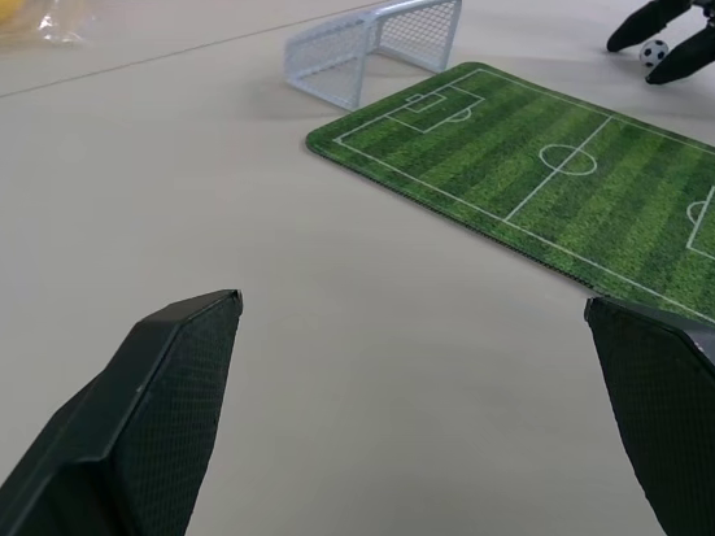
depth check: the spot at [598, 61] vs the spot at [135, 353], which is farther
spot at [598, 61]
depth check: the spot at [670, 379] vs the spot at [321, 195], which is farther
spot at [321, 195]
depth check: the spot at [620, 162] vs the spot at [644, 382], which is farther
spot at [620, 162]
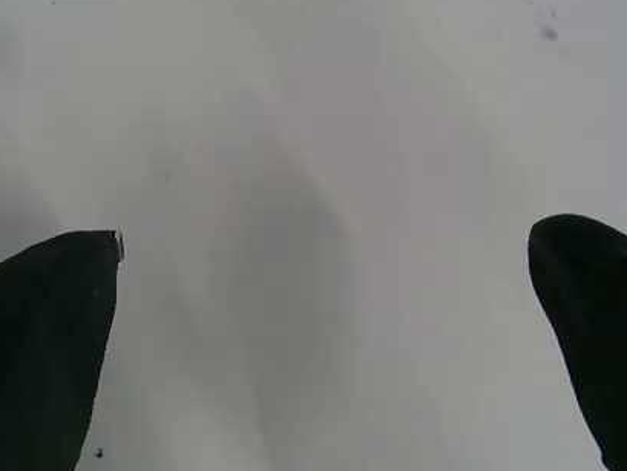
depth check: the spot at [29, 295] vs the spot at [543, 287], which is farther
spot at [543, 287]
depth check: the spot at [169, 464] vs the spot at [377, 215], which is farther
spot at [377, 215]
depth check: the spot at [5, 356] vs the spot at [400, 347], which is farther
spot at [400, 347]
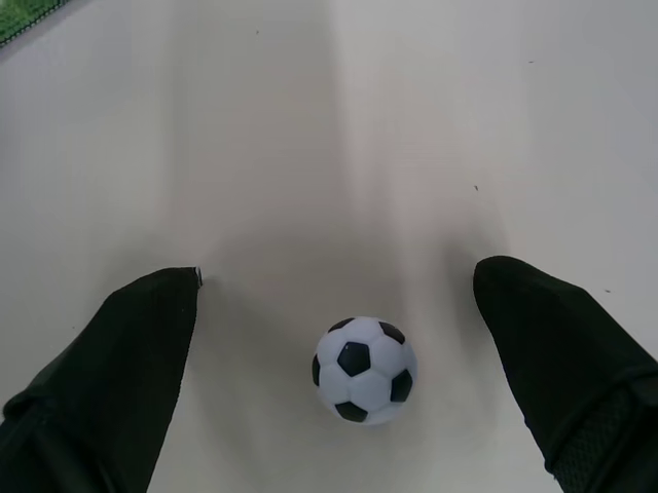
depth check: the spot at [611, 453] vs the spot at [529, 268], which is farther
spot at [529, 268]
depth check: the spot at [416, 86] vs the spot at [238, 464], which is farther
spot at [416, 86]
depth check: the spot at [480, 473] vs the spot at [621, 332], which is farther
spot at [480, 473]
